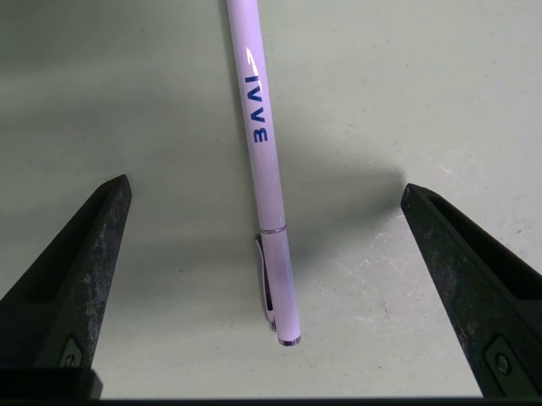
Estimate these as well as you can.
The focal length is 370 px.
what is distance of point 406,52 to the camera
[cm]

Approximately 12 centimetres

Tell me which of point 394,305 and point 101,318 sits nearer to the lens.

Point 101,318

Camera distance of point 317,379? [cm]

Approximately 15 centimetres

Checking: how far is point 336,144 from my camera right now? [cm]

Approximately 13 centimetres

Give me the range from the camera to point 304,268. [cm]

Approximately 14 centimetres

